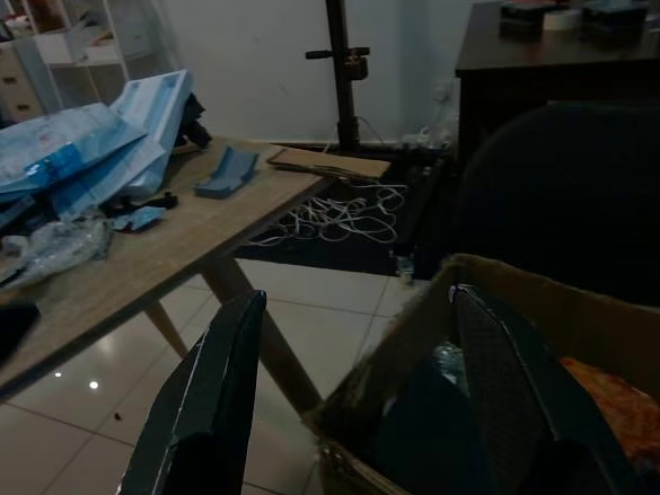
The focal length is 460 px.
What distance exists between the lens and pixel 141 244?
0.427 metres

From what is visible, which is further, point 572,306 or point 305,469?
point 305,469

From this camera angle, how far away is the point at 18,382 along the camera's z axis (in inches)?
11.89

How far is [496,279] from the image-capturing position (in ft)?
1.864

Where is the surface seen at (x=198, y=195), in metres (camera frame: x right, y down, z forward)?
(-0.143, -0.056, 0.496)

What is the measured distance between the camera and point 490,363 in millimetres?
90

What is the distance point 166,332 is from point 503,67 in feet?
3.239

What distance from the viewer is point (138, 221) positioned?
0.446 metres

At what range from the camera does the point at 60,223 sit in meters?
0.432

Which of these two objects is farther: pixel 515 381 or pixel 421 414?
pixel 421 414

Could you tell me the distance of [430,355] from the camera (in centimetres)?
59.0

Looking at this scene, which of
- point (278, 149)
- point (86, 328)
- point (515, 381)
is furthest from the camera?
point (278, 149)

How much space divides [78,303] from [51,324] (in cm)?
2.4

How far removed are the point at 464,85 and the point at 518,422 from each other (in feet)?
3.061

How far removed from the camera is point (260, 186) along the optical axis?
1.645ft

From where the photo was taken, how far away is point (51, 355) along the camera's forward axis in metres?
0.313

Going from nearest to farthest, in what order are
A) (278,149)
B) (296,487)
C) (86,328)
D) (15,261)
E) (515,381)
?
1. (515,381)
2. (86,328)
3. (15,261)
4. (278,149)
5. (296,487)

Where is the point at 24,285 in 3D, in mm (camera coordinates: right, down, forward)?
(-254, 32, 381)

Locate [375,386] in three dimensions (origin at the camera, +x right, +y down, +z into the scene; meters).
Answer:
(0.046, 0.142, 0.478)

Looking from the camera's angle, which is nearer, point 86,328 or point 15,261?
point 86,328

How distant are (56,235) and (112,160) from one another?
13.8 centimetres

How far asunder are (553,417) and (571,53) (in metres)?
1.021
